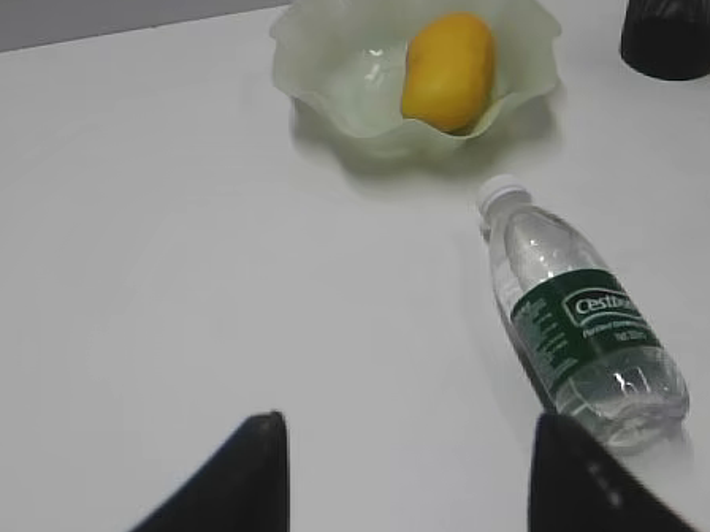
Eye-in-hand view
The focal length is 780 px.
**Distance from camera: which is greater, the point at (154, 143) or the point at (148, 423)?
Options: the point at (154, 143) | the point at (148, 423)**
the point at (154, 143)

**I'd like the distance from the camera to the point at (553, 315).
Options: 3 inches | 15 inches | 1 inch | 7 inches**
15 inches

**Length of the straight line joining the point at (154, 143) and the point at (553, 315)?
Options: 26 inches | 7 inches | 13 inches**
13 inches

**What distance is the point at (699, 239) from the camera at?
Options: 18 inches | 64 inches | 34 inches | 10 inches**
18 inches

**Say the depth of the point at (599, 368).
Options: 2 inches | 14 inches | 8 inches | 4 inches**
14 inches

**Can you tell how far the point at (669, 334) is from the camera?
Options: 4 inches | 8 inches | 17 inches | 35 inches**
17 inches

**What is the depth value of the point at (68, 149)?
Options: 43 inches | 23 inches | 12 inches**
23 inches

